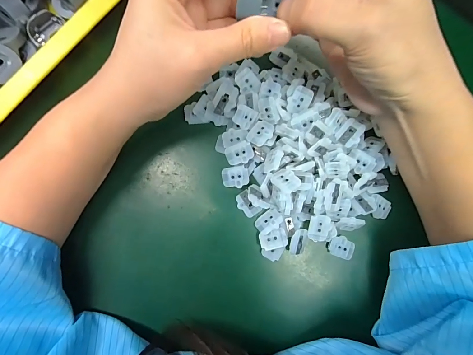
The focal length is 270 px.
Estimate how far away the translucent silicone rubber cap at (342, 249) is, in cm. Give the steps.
Opposite edges: (329, 242), (354, 251)
Physical size ~ 2.2 cm
Size in the image = sqrt((354 - 329)**2 + (251 - 242)**2) = 27 px
Distance from the camera = focal length * physical size / size in the image = 270 * 2.2 / 27 = 22.0 cm
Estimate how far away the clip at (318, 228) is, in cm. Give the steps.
Opposite edges: (319, 215), (319, 241)
Physical size ~ 2.2 cm
Size in the image = 241 - 215 = 26 px
Distance from the camera = focal length * physical size / size in the image = 270 * 2.2 / 26 = 22.8 cm
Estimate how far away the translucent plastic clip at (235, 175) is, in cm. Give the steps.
Opposite edges: (221, 177), (249, 177)
Physical size ~ 2.2 cm
Size in the image = 249 - 221 = 28 px
Distance from the camera = focal length * physical size / size in the image = 270 * 2.2 / 28 = 21.2 cm
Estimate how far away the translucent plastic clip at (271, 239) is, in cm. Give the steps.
Opposite edges: (258, 239), (287, 239)
Physical size ~ 2.3 cm
Size in the image = 287 - 258 = 29 px
Distance from the camera = focal length * physical size / size in the image = 270 * 2.3 / 29 = 21.4 cm
